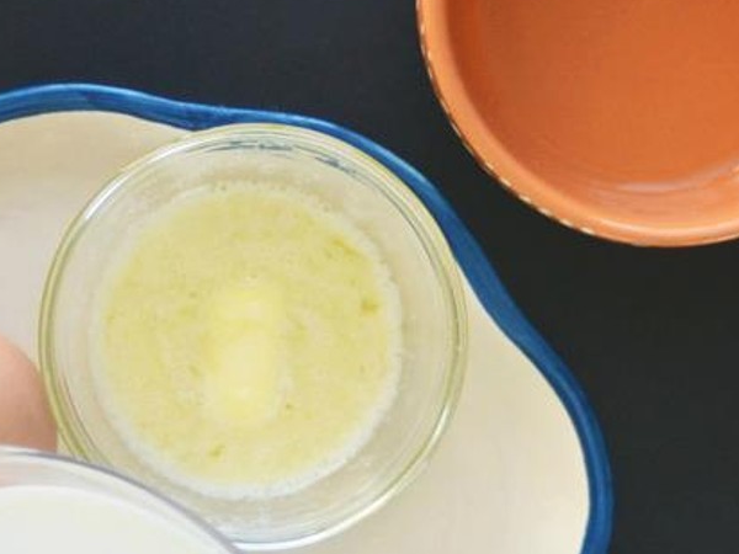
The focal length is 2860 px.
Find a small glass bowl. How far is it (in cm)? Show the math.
Pixel: (351, 203)
Edges: (63, 241), (455, 398)
Size in the image = sqrt((455 - 63)**2 + (398 - 241)**2) = 422 px
Physical size ~ 9.0 cm
Depth = focal length * physical size / size in the image = 2860 * 9.0 / 422 = 61.0 cm
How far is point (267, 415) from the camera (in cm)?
61.5
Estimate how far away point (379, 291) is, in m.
0.622
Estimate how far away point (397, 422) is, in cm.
61.5
